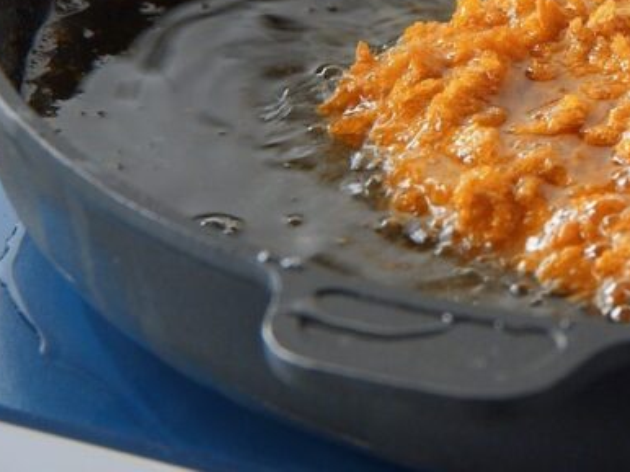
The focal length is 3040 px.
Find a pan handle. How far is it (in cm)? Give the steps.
Pixel: (417, 340)
Edge pixels: (263, 324), (611, 347)
Apparent size = sqrt((611 - 263)^2 + (347 - 324)^2) = 349 px
Actual size: about 5.8 cm
Depth = focal length * actual size / apparent size = 3040 * 5.8 / 349 = 50.5 cm
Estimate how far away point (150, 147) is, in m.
0.637
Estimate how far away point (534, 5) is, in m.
0.682
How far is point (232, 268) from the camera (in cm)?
52.2
